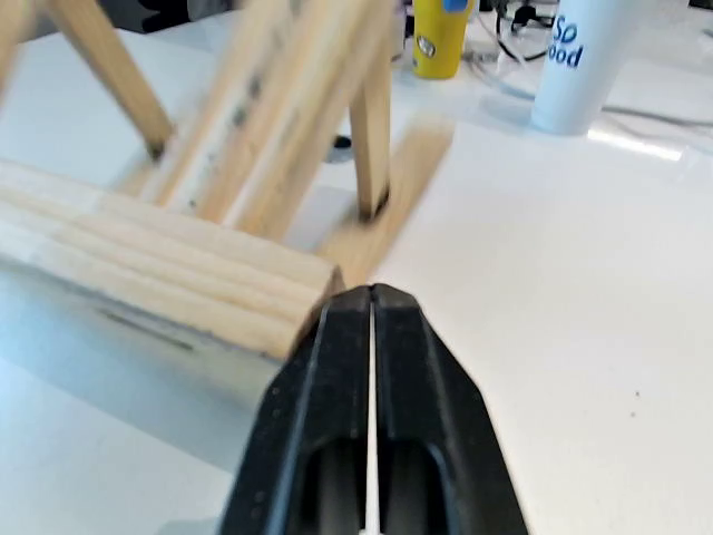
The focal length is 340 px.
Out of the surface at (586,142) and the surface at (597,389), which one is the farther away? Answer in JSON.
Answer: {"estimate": "surface at (586,142)"}
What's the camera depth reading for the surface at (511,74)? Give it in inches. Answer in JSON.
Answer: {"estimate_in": 19.6}
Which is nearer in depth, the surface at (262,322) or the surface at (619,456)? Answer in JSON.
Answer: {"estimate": "surface at (262,322)"}
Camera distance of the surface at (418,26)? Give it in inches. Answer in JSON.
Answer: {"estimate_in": 18.1}
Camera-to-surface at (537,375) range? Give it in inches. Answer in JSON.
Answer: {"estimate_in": 7.7}
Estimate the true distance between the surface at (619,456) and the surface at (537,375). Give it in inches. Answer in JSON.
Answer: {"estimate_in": 2.0}
